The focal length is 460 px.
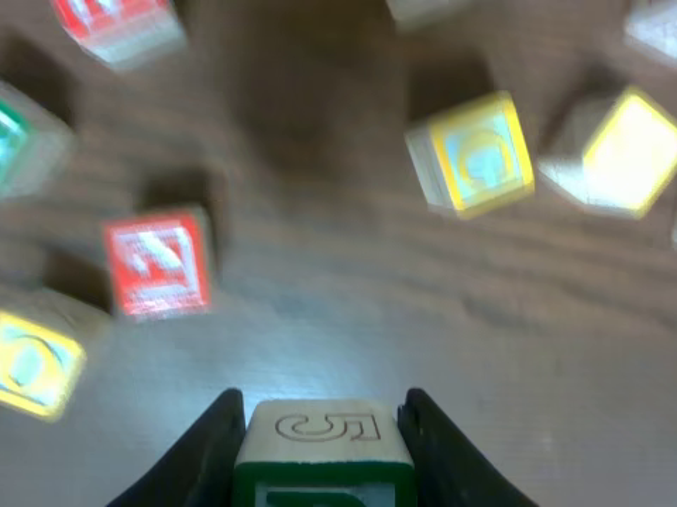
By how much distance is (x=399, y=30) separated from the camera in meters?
0.172

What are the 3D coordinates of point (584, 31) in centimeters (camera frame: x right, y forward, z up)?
(9.6, 18.2, 8.7)

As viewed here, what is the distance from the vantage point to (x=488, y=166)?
6.11 inches

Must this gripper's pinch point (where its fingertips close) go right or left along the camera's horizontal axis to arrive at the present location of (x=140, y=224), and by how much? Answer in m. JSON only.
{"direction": "left", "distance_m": 0.057}

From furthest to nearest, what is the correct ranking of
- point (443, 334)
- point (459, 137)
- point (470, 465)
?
point (443, 334) → point (459, 137) → point (470, 465)

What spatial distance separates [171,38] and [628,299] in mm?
215

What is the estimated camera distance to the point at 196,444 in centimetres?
6.9

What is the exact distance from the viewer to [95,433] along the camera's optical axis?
0.600 ft

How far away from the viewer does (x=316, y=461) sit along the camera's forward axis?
0.232 ft

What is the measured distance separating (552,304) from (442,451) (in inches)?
6.08

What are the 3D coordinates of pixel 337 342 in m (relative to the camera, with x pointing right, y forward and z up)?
(-0.001, 0.191, -0.037)

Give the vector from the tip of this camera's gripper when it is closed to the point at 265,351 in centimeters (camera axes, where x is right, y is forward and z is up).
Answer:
(-2.4, 9.2, -0.6)

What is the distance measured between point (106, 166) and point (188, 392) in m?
0.095

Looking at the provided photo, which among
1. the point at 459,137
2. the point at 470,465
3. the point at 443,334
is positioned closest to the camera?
the point at 470,465

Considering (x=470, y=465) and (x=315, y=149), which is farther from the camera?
(x=315, y=149)

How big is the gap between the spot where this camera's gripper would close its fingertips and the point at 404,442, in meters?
0.022

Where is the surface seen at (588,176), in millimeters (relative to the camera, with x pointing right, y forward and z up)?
(88, 164, 27)

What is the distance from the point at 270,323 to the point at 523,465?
5.35 inches

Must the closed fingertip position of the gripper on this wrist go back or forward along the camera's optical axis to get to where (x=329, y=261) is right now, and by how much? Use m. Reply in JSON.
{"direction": "forward", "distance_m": 0.089}

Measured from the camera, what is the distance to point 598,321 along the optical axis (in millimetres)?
206

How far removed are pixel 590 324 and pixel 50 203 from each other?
22.7cm

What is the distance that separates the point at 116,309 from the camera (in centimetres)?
17.5

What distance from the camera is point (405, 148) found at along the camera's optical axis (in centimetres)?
18.0

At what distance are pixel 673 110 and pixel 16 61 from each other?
0.254 meters

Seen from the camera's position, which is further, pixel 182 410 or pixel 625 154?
pixel 182 410

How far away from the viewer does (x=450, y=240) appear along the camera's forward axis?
19.0cm

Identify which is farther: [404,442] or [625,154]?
[625,154]
